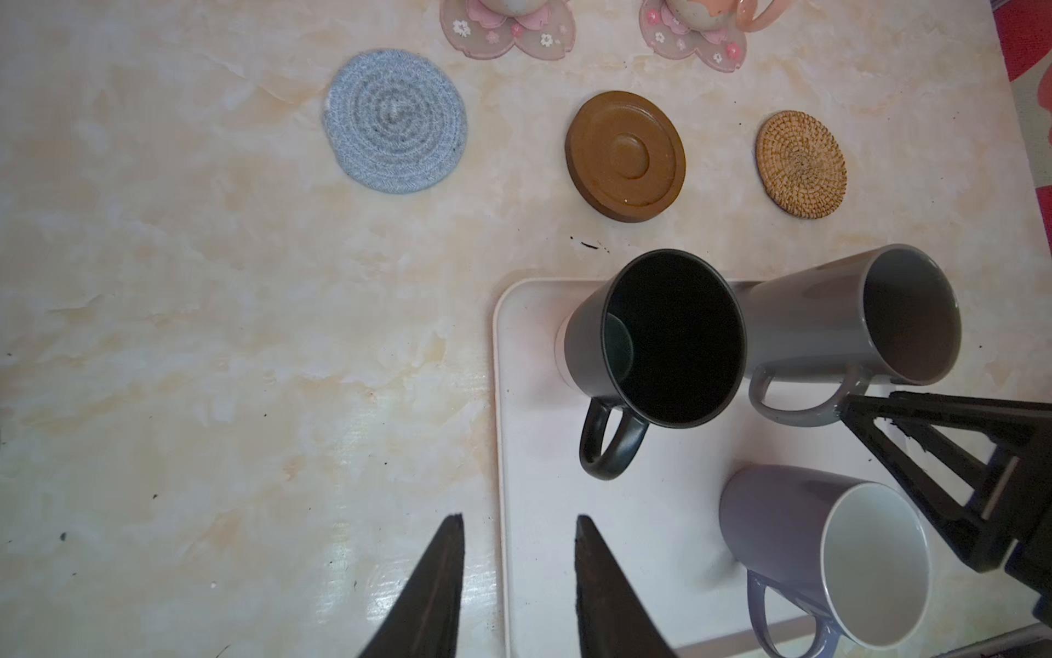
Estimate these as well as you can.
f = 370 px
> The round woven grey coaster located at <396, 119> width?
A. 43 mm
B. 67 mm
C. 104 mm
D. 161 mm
C
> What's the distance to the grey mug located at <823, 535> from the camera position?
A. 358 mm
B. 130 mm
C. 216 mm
C
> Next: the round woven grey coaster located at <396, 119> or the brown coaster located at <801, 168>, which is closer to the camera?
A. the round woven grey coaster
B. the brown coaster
A
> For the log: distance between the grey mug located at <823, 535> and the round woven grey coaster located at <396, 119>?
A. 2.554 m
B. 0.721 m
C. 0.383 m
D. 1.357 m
C
